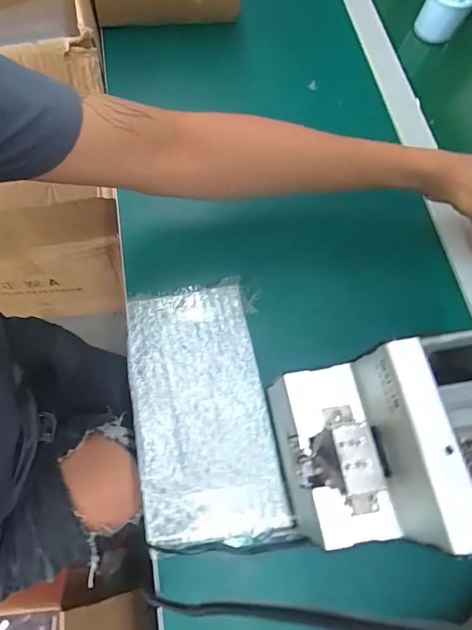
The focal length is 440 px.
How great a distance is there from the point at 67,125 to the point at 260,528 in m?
0.356

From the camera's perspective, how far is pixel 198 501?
0.393 meters

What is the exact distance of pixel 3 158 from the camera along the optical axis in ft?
0.860

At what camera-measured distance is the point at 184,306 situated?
1.456ft

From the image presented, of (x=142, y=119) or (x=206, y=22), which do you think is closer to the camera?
(x=142, y=119)

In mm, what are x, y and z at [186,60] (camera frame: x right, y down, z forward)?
(-75, -375, 609)

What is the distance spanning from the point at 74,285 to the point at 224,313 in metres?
0.658

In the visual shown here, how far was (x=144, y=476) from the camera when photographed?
386 millimetres

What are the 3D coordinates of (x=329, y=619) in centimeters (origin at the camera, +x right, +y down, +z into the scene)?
(7.3, 24.8, 39.4)

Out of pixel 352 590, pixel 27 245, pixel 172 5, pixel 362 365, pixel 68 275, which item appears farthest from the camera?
pixel 68 275

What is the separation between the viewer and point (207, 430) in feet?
1.346

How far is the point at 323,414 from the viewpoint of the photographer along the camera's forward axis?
1.152 feet

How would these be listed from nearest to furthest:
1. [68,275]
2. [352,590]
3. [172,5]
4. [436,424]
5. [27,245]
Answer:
[436,424], [352,590], [172,5], [27,245], [68,275]

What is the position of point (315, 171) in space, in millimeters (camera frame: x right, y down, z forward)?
(70, -131, 399)

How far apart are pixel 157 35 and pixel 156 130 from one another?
0.358 meters

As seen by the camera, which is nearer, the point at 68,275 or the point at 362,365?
the point at 362,365

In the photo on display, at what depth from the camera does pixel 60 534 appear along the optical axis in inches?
19.09

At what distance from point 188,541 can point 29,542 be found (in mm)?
214

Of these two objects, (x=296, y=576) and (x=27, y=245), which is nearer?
(x=296, y=576)

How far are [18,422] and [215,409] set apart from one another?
0.247 m

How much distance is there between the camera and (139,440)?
396mm

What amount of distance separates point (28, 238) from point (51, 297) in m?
0.311

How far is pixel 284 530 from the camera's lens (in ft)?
1.289
